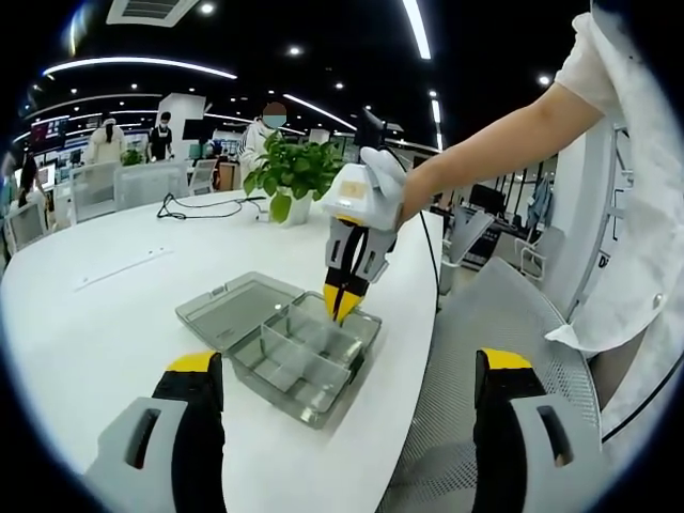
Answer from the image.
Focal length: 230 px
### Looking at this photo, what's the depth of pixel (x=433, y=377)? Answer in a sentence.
It's 25.2 cm away.

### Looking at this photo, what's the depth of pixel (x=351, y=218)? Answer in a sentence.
It's 20.3 cm away.

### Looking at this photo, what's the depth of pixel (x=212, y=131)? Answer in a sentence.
It's 286.7 cm away.

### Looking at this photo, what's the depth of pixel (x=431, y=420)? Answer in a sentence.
It's 18.6 cm away.

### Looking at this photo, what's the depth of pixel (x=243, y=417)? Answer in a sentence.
It's 16.0 cm away.

